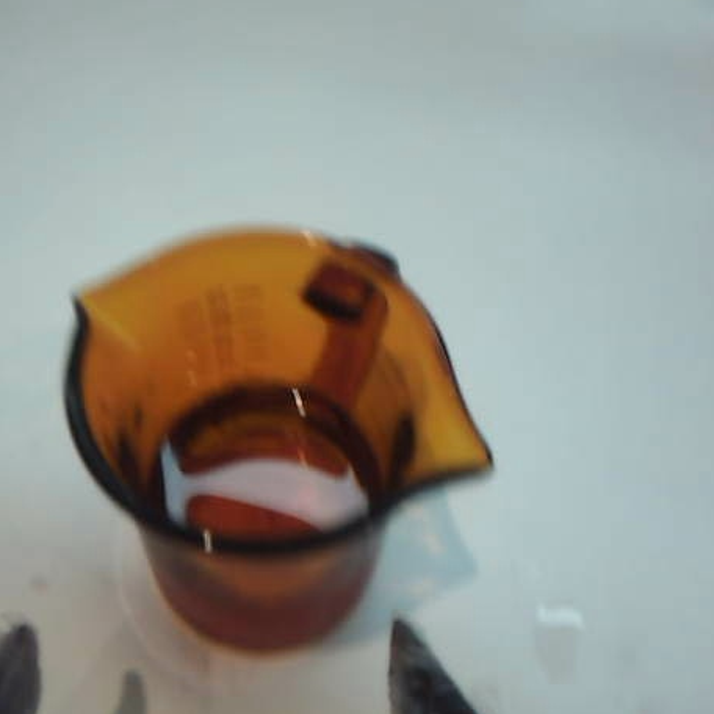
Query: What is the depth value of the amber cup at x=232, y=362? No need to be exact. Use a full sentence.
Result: From the lens, the amber cup is about 14 centimeters away.
